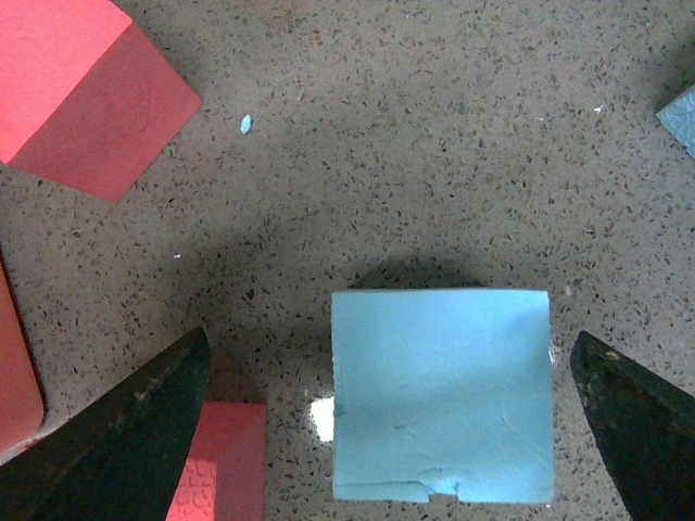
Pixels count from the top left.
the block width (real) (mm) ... 57
